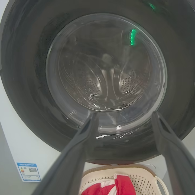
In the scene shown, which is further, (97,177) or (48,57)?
(97,177)

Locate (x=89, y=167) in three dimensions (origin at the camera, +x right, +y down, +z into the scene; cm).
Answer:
(-2.9, 24.9, 48.9)

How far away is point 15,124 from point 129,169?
0.407 m

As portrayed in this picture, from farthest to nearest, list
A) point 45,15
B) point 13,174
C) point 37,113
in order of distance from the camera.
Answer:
point 13,174
point 37,113
point 45,15

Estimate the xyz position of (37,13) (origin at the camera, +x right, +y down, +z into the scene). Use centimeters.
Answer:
(-11.5, -16.2, 27.1)

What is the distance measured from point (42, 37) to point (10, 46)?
6.5cm

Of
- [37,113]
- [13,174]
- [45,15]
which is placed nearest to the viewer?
[45,15]

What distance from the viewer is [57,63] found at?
1.204ft

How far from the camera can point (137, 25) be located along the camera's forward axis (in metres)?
0.283

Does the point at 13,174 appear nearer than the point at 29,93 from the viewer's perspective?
No

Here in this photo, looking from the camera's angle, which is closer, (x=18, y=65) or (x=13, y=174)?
(x=18, y=65)

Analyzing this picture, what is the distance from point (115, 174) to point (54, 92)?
352mm

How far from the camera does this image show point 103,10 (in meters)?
0.274

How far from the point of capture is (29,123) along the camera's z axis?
1.294 ft

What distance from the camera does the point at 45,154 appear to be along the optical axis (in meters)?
0.489

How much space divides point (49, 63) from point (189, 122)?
384 mm

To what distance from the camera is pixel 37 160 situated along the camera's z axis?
0.505 meters

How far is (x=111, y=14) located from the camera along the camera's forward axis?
27.8cm

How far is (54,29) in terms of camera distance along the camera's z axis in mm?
306

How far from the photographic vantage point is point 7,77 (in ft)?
1.110

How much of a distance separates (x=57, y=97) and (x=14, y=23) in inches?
7.64

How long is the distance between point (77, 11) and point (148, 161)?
1.720 feet

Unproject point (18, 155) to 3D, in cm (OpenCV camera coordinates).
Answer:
(-26.1, 19.4, 49.9)
